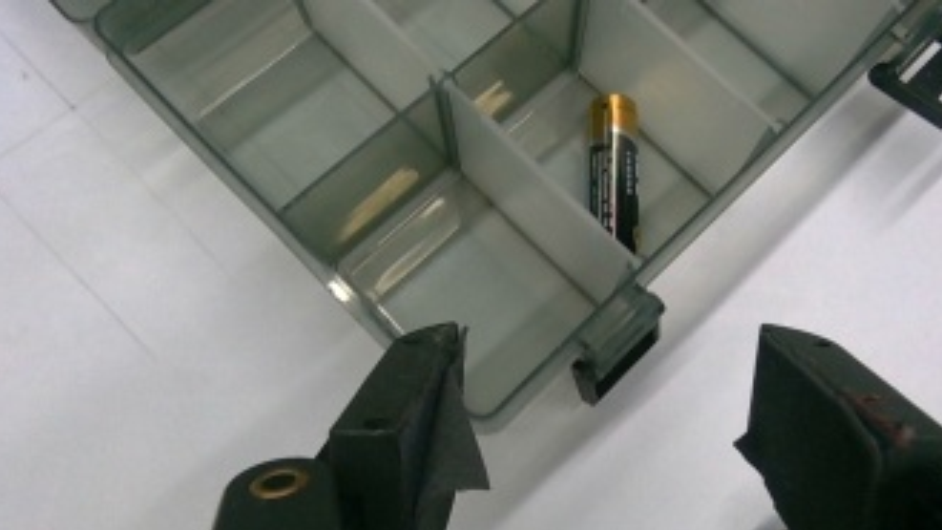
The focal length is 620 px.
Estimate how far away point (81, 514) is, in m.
0.155
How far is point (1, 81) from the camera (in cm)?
17.9
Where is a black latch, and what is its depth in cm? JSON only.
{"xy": [937, 78], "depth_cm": 16.9}
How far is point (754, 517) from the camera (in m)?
0.166
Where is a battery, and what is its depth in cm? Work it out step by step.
Pixel: (611, 110)
Edge pixels: (590, 174), (636, 172)
Size in the image = √((636 − 590)² + (174 − 172)²) = 46 px
Physical size ≈ 1.3 cm
Depth = focal length × physical size / size in the image = 620 × 1.3 / 46 = 17.5 cm
